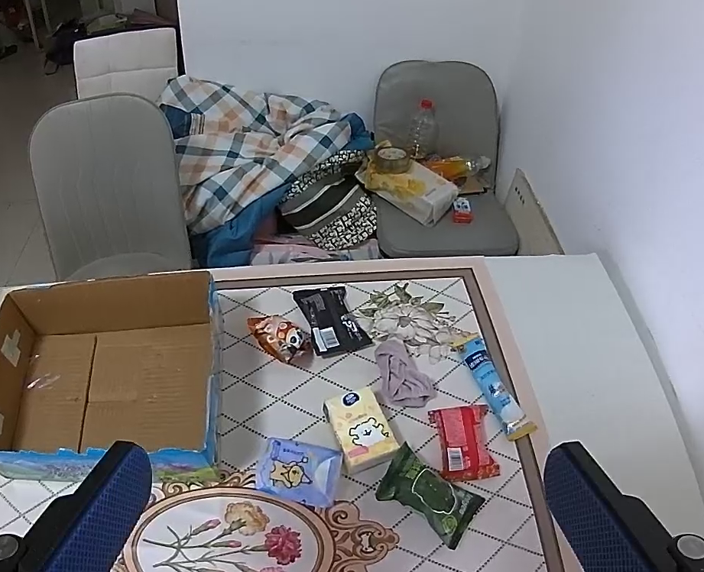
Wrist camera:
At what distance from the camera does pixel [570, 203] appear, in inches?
40.0
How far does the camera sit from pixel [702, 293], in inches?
23.5
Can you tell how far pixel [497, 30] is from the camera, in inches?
45.8
